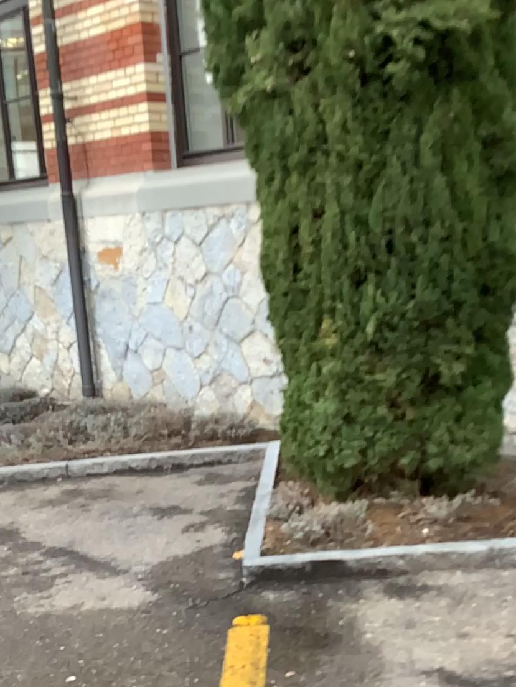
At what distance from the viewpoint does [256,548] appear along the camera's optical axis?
4101 millimetres

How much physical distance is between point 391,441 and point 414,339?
1.50ft

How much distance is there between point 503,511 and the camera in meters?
4.20

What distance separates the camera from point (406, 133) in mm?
3857

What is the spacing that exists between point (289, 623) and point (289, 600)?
21 centimetres

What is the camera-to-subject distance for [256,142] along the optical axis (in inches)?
164

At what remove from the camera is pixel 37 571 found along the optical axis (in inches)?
171

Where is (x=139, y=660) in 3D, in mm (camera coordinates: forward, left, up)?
(3362, 411, -1102)

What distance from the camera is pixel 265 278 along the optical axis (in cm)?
434

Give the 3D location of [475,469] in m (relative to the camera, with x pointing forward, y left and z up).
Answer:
(4.37, -0.97, -0.56)

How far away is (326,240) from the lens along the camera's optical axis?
4.04 meters

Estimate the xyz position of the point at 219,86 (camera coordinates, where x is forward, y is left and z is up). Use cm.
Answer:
(426, 16, 108)

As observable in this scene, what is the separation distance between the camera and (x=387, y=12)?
3.72m

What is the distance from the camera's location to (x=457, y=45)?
3903 mm
